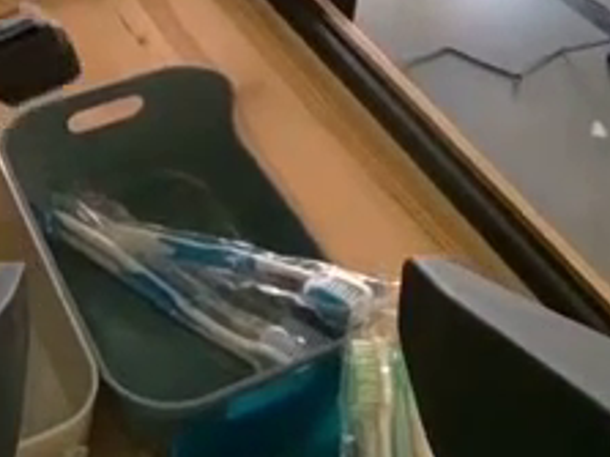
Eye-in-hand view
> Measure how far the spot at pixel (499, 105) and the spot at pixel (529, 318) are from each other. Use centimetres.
Roughly 188.0 cm.
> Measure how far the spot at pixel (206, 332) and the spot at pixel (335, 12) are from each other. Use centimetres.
Roughly 30.9 cm.
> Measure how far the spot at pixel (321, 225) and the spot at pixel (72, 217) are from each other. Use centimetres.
Roughly 15.3 cm.
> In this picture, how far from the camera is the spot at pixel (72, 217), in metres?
The spot at pixel (72, 217) sits about 0.503 m away.
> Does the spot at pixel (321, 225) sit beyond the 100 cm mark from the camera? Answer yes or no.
no
